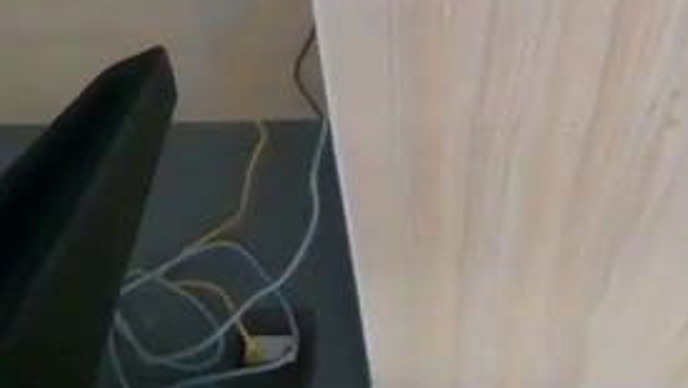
Q: Length of the straight line joining point <253, 366> and point <288, 201>? I need it in cm. Tell me briefly.
A: Around 25.8cm, point to point.
Q: Which one is closer to the lens, point <441, 136> or point <484, 359>, in this image? Tell me briefly.
A: Looks like point <441, 136>.
Q: How far away does point <354, 106> sit from the point where this was shot? I need it in cm. Tell me briefly.
A: Its depth is about 51.0cm.
Q: Give an estimate of the distance between point <496, 58> and point <441, 136>. I need it in cm. Tell me briefly.
A: My estimate is 8.4cm.
Q: Compute the depth of point <288, 201> in camera coordinates. I need it in cm. Tell me briefly.
A: It's 133.0cm away.
